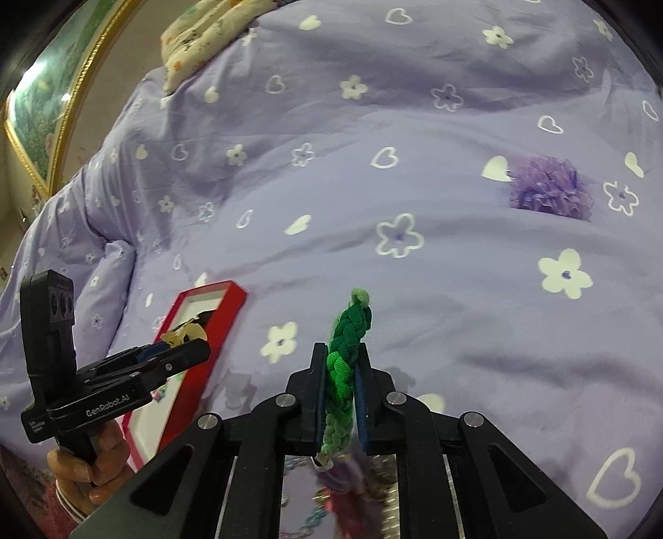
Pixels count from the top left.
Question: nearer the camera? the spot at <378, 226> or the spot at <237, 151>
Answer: the spot at <378, 226>

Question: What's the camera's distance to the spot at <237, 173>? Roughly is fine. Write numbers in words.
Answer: four hundred twenty-six millimetres

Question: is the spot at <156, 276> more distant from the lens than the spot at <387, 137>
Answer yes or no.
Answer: yes

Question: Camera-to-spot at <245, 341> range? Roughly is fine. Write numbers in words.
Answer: two hundred fifty-five millimetres

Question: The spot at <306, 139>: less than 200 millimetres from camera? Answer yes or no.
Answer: no

